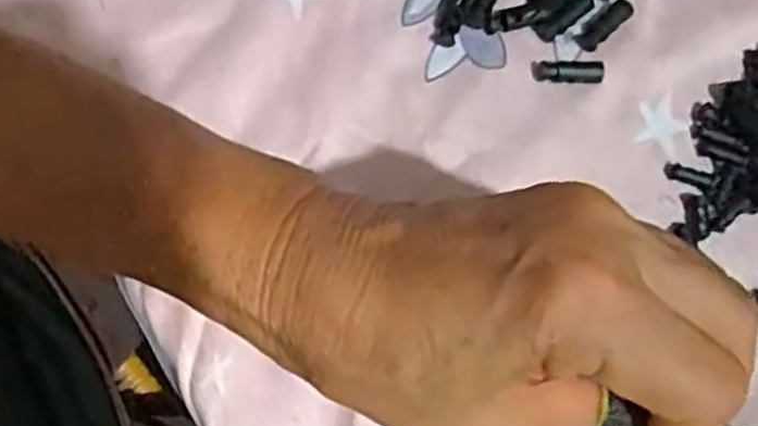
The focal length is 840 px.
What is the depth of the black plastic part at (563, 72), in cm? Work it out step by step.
Edge pixels: (531, 72), (605, 72)
Real size ≈ 3.0 cm
Size in pixels = 605 - 531 = 74 px
Distance from the camera = focal length * real size / size in pixels = 840 * 3.0 / 74 = 34.1 cm
